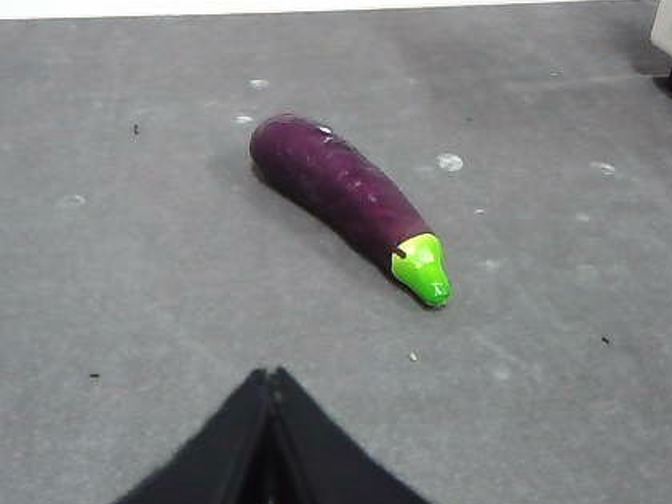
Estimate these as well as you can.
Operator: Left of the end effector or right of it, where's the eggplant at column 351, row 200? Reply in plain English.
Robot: Relative to the end effector, the eggplant at column 351, row 200 falls on the right.
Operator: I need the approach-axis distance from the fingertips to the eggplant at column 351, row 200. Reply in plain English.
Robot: Depth-wise, along the approach, the eggplant at column 351, row 200 lies in front of the fingers by 0.245 m.
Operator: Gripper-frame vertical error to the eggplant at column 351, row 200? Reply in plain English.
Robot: For the arm to point straight at the eggplant at column 351, row 200, its up/down shift in the gripper's frame is 0.036 m down.
